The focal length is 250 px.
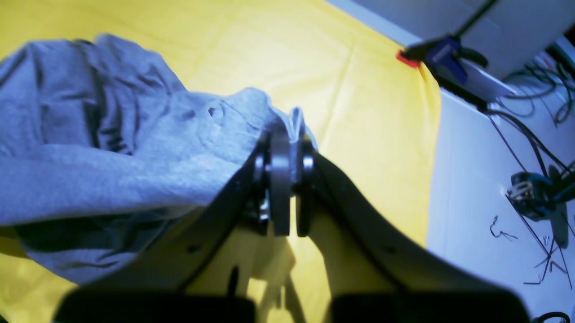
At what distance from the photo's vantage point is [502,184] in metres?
0.49

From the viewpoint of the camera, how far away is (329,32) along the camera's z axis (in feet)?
1.72

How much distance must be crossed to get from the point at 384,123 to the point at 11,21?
0.60 metres

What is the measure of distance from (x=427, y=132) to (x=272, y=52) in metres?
0.34

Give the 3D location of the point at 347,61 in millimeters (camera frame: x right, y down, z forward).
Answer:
(121, -205, 502)

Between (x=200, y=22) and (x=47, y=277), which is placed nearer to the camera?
(x=47, y=277)

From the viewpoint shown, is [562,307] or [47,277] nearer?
[47,277]

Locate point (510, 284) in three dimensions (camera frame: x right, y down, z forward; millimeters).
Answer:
(366, 202, 399)

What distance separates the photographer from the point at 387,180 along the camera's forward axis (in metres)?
0.41

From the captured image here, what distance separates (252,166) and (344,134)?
351 mm

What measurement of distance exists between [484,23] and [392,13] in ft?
0.64

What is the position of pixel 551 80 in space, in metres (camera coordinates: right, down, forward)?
(0.791, -0.246, 0.726)

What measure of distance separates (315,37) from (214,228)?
0.52 m

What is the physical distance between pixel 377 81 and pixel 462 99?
0.23 meters

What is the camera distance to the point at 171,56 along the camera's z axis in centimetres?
38.8

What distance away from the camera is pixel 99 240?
0.24 metres

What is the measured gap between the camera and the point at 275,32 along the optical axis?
0.48 meters

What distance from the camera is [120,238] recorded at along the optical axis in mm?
238

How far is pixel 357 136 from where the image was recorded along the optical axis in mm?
430

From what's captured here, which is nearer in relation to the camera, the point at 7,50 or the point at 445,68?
the point at 7,50

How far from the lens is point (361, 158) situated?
1.358 feet

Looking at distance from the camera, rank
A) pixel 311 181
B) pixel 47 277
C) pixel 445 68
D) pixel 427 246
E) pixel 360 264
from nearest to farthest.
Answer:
pixel 360 264 < pixel 311 181 < pixel 47 277 < pixel 427 246 < pixel 445 68

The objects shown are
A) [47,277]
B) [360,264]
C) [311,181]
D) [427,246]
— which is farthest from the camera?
[427,246]
